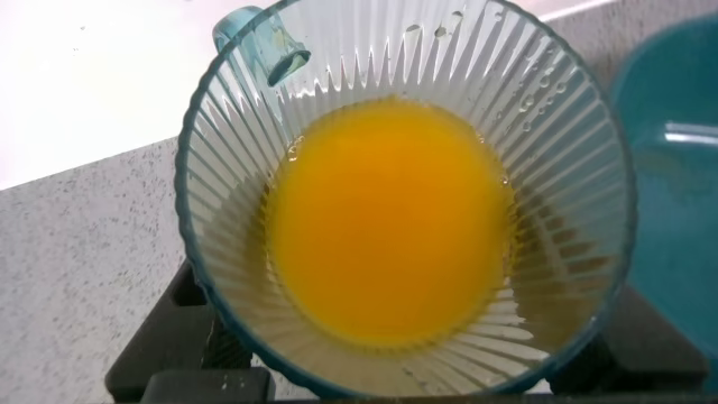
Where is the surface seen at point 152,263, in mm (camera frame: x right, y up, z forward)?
(-186, -58, 334)

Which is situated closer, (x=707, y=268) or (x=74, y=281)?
(x=707, y=268)

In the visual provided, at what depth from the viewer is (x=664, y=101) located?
0.237 m

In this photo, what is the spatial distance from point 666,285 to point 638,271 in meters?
0.017

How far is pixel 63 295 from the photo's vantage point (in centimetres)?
34.5

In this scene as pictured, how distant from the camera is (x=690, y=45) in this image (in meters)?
0.208

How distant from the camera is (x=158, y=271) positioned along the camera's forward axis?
330 mm

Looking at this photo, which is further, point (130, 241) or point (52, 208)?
point (52, 208)

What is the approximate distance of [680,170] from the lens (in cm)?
25.2

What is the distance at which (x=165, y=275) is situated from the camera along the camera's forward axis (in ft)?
1.071

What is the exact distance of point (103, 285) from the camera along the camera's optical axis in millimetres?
338

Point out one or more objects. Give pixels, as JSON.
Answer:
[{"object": "liquid", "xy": [387, 219]}, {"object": "cup", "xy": [561, 147]}]

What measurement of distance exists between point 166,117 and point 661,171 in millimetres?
424

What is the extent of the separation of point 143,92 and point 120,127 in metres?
0.043

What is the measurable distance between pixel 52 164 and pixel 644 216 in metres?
0.555

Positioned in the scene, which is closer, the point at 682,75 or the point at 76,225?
the point at 682,75

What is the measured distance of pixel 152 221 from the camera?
1.148 ft

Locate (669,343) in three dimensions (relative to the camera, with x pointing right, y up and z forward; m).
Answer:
(0.060, -0.027, 0.068)
